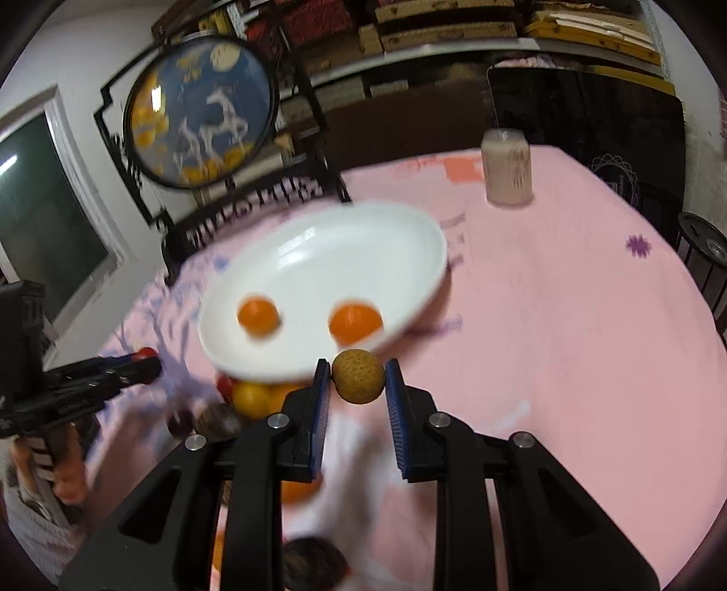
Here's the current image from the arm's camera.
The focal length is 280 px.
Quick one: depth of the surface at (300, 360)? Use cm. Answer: 21.6 cm
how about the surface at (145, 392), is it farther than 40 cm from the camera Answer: no
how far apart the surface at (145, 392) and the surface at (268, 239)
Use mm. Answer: 256 mm
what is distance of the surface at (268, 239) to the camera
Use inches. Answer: 13.9 in
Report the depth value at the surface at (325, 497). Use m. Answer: 0.137 m
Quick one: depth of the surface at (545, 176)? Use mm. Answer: 334 mm
